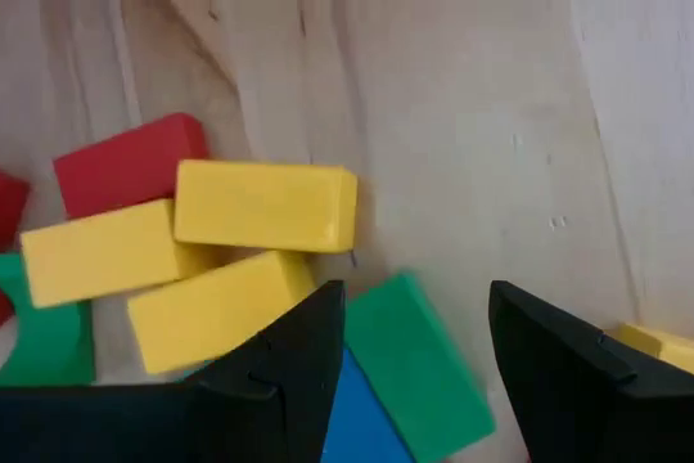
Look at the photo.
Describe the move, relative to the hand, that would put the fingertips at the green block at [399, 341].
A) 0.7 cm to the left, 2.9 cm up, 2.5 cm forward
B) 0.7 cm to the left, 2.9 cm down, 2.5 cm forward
B
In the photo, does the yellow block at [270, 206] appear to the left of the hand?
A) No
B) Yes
B
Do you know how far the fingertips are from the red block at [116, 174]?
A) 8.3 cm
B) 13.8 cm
B
